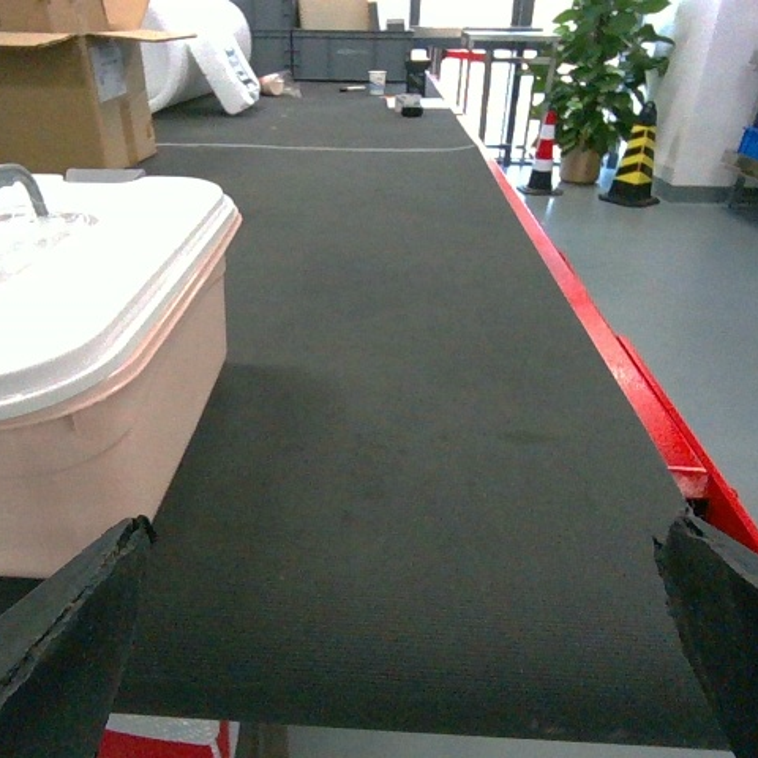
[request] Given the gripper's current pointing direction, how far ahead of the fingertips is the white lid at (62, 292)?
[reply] 0.226 m
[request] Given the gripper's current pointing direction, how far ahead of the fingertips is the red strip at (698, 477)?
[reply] 0.297 m
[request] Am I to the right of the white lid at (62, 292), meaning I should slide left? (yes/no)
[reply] yes
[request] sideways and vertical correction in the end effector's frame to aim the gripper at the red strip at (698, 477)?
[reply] 0.247 m to the right / 0.216 m down
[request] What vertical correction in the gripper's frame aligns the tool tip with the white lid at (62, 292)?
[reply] 0.047 m down
